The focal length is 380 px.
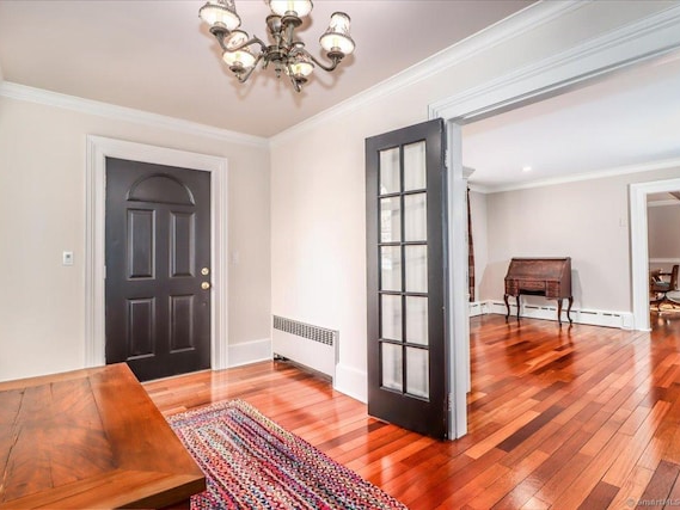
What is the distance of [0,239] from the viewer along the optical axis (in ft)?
9.31

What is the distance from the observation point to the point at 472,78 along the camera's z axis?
2.27 meters

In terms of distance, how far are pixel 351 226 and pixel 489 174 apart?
3810mm

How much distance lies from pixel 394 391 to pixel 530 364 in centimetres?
200

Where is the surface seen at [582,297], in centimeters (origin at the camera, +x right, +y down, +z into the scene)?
(393, 70, 596)

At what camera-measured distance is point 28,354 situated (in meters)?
2.94

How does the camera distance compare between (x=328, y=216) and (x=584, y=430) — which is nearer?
(x=584, y=430)

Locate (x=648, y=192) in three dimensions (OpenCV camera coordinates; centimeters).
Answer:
(442, -89, 525)

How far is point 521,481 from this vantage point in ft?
6.11

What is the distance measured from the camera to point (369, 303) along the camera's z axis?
2.74m

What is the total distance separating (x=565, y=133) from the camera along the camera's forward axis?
155 inches

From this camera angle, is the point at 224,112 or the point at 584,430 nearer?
the point at 584,430

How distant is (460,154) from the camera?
7.98 ft

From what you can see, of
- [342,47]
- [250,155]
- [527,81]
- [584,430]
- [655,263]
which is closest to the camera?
[342,47]

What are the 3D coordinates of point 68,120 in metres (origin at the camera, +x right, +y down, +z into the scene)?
(-2.21, -1.10, 3.14)

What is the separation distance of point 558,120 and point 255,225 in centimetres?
323

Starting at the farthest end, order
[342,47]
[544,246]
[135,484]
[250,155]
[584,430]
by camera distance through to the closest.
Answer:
[544,246]
[250,155]
[584,430]
[342,47]
[135,484]

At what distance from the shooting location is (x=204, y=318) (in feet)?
12.5

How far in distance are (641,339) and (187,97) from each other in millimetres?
5890

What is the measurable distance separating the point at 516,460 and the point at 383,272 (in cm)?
137

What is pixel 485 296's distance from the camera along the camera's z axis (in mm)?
7162

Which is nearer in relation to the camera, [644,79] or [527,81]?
[527,81]

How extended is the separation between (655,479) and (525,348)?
2.70m
